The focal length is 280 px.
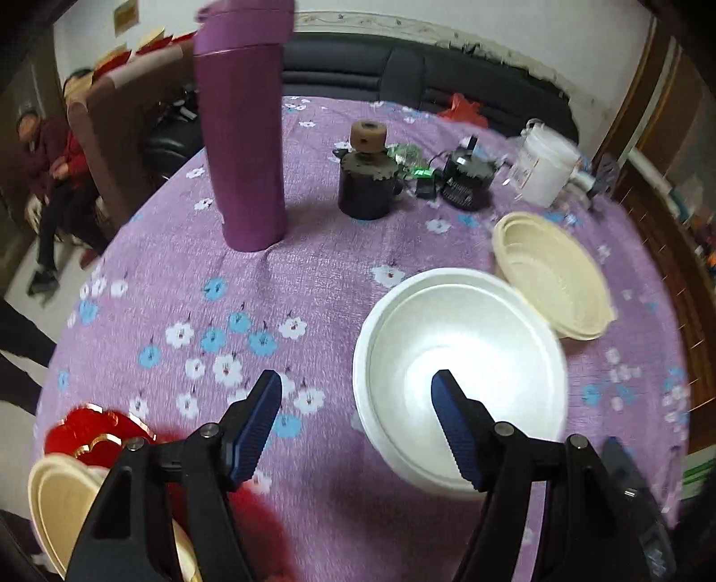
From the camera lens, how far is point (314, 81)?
0.99 m

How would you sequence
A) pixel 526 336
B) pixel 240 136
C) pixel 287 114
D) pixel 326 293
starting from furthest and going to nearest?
pixel 287 114 > pixel 326 293 > pixel 526 336 > pixel 240 136

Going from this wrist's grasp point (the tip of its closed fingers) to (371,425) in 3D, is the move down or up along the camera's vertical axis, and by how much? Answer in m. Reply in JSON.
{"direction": "down", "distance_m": 0.028}

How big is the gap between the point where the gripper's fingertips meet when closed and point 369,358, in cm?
2.5

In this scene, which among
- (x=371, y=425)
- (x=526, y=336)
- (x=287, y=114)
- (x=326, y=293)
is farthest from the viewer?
(x=287, y=114)

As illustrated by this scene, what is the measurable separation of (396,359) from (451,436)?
0.11 meters

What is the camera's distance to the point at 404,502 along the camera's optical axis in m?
0.15

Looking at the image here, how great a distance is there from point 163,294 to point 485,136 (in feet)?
1.88

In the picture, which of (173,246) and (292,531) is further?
(173,246)

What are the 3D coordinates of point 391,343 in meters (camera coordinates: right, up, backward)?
(0.023, -0.028, -0.182)

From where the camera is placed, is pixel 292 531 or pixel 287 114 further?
pixel 287 114

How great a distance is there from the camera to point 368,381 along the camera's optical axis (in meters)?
0.14

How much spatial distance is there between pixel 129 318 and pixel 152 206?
0.517ft

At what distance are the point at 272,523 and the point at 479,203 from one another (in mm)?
372

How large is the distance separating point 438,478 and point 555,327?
141 mm

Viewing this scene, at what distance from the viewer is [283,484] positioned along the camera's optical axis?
151 mm

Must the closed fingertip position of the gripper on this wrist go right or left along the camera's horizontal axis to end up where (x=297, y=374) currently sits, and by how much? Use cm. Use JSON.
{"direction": "left", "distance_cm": 4.3}

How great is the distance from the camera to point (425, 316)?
0.20 metres

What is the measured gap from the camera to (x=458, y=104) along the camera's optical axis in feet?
2.43

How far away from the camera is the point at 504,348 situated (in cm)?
18.9

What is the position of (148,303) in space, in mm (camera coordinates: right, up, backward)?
(-191, -2, -199)

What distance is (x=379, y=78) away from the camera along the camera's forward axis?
0.95 meters

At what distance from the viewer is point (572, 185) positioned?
357mm

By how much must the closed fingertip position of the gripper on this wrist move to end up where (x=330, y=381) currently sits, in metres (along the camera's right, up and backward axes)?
(-0.019, -0.022, -0.060)

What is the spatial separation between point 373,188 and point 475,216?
137 mm

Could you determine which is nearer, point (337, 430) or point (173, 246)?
point (337, 430)

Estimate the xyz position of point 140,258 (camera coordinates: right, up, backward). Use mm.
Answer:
(-225, 45, -217)
